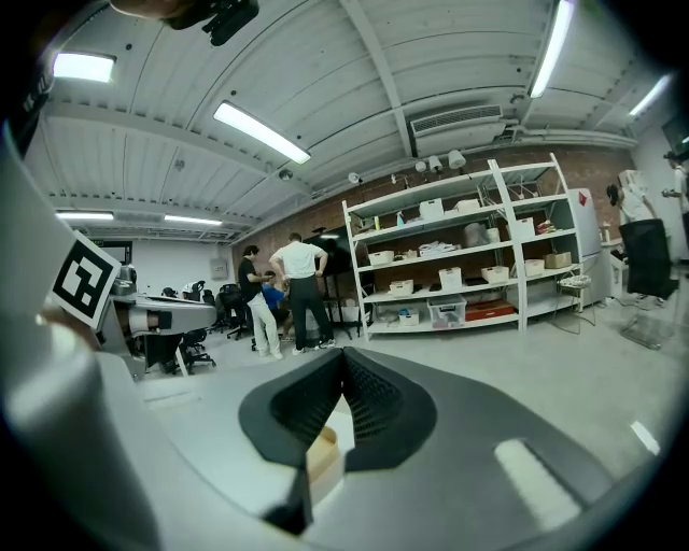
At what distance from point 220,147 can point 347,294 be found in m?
2.910

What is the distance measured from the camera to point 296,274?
6.630ft

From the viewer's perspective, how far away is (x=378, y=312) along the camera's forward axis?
2552 mm

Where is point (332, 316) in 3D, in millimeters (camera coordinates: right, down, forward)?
(-228, 861, 2745)

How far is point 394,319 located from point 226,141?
3.242 meters

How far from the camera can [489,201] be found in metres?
1.691

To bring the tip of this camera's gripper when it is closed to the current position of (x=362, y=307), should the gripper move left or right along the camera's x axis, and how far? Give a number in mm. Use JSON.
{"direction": "right", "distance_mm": 230}

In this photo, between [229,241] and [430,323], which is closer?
[430,323]

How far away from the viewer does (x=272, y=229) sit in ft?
12.050

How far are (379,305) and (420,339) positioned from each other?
878 mm

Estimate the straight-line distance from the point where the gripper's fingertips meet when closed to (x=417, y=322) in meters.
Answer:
2.061

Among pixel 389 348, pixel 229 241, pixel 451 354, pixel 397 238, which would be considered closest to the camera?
pixel 451 354

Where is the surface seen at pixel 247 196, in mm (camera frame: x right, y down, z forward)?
(-1767, -1277, 2540)

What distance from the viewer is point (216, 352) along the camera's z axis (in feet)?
7.007

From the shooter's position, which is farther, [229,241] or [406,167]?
[229,241]

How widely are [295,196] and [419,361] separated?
354.1cm

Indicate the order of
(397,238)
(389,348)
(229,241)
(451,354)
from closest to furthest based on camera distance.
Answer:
(451,354) → (389,348) → (397,238) → (229,241)

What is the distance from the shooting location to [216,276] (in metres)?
4.100

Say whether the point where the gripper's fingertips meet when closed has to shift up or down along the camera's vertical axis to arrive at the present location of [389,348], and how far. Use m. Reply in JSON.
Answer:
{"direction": "down", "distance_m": 0.911}

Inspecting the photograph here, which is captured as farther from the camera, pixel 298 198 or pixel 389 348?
pixel 298 198

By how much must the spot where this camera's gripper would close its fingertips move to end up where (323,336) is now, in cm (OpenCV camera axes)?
(-30.1, 92.5, 208.3)

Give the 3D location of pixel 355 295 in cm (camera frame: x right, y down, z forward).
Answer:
(18.3, 49.1, 280.8)

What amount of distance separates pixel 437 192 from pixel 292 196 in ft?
8.978

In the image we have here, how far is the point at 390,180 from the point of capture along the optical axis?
8.136ft

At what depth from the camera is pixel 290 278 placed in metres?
2.046

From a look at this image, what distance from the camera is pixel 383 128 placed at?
180.4 cm

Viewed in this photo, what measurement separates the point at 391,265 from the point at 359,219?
1031 mm
